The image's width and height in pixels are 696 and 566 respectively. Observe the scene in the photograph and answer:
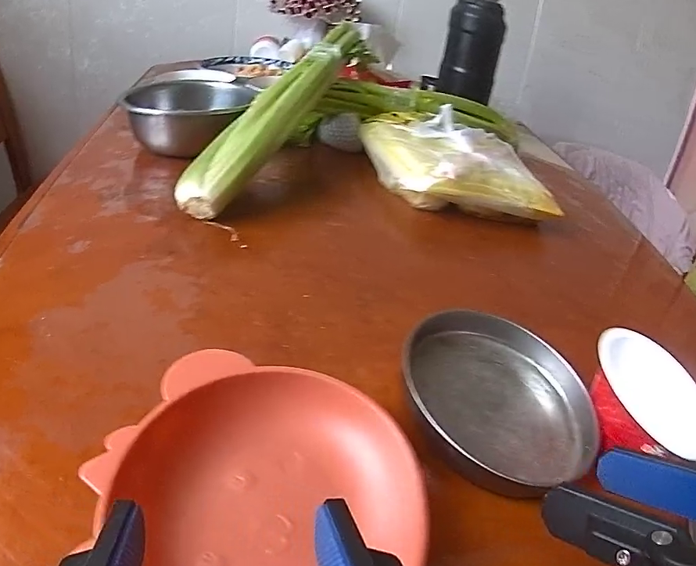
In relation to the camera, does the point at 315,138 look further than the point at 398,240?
Yes

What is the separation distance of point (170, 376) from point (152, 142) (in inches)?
14.07

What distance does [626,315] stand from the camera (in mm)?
444

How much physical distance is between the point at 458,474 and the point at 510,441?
47mm

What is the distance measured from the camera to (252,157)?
15.74 inches

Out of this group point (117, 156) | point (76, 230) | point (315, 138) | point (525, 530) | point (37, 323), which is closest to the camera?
point (525, 530)

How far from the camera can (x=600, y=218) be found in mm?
672

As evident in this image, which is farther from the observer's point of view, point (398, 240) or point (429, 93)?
point (429, 93)

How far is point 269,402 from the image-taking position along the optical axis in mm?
231

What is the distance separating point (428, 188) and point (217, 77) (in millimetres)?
353

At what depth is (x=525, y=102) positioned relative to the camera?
1.287m

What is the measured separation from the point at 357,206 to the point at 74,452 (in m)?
0.351

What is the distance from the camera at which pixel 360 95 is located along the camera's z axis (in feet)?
1.931

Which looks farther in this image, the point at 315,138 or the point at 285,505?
the point at 315,138

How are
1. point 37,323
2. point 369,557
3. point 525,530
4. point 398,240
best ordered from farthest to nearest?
1. point 398,240
2. point 37,323
3. point 525,530
4. point 369,557

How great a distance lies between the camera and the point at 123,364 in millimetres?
252

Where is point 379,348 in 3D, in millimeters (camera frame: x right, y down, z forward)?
(21, 42, 309)

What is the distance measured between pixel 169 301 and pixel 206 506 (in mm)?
156

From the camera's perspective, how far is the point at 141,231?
1.214 feet

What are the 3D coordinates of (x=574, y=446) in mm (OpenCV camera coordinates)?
(151, 94, 274)

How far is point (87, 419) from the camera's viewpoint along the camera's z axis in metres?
0.215

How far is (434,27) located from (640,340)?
1063mm

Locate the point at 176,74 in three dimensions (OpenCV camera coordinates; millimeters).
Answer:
(-232, -322, 640)
